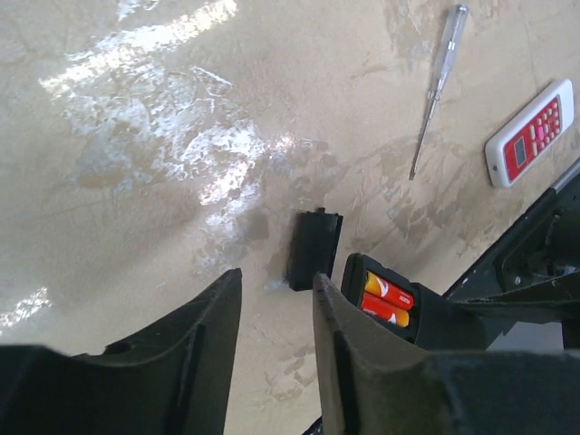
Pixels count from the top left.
Input: right or left: the screwdriver seen at (454, 36) position relative to gripper in the photo?
[1] right [2] left
Output: [1]
Input: If the gripper wants to steer clear of the remote seen at (518, 145), which way should it move laterally?
[1] right [2] left
Output: [2]
Input: When the remote seen at (518, 145) is moved to the screwdriver seen at (454, 36), is the motion up or down in the image?
[1] down [2] up
Output: [2]
